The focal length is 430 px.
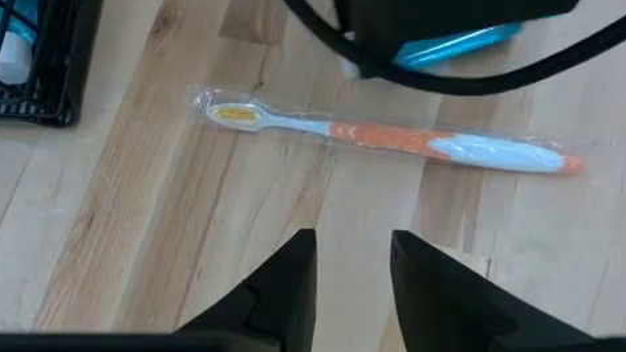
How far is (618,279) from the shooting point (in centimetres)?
18.6

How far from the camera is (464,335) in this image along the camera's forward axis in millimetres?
63

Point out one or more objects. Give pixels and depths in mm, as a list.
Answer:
- wrapped orange-and-blue toothbrush [393, 138]: 214 mm

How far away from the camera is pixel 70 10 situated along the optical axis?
24.7cm

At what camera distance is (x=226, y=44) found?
0.810 feet

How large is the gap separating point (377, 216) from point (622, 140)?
0.121 meters

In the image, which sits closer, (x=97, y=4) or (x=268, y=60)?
(x=268, y=60)

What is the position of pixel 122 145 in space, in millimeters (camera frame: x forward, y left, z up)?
(242, 108, 18)

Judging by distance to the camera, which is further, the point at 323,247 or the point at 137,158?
the point at 137,158

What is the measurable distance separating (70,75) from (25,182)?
0.221 ft

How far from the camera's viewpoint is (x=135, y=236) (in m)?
0.227

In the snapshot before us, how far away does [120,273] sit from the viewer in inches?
8.81

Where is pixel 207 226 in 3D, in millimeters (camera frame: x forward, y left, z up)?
(222, 55, -26)

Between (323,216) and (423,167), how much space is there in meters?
0.056

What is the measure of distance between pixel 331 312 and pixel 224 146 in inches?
4.04

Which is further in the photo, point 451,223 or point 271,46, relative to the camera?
point 271,46

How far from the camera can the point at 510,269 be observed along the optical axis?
195mm

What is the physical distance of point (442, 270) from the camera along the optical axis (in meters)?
0.079
